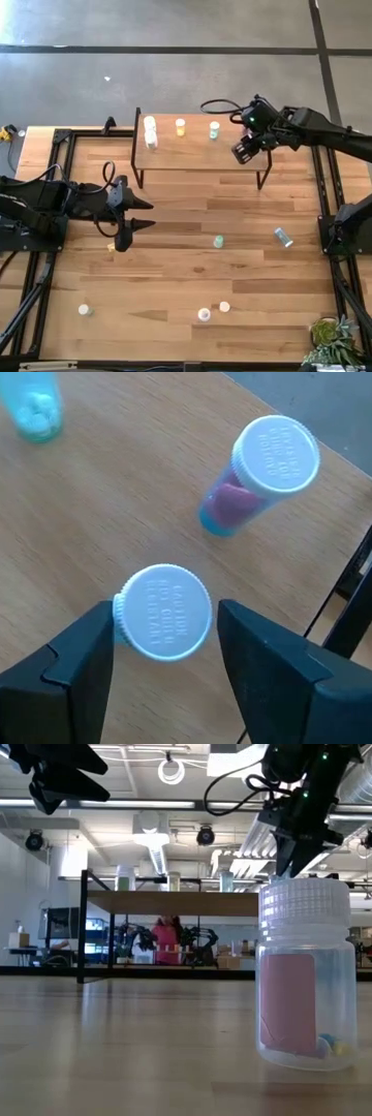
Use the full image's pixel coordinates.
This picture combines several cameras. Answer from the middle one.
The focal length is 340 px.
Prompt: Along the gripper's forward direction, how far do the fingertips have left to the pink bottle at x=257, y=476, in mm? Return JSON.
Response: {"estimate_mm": 9}

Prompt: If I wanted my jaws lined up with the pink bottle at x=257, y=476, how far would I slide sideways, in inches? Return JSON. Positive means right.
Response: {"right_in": 1.0}

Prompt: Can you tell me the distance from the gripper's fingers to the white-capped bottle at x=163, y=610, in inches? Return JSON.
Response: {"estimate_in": 0.5}

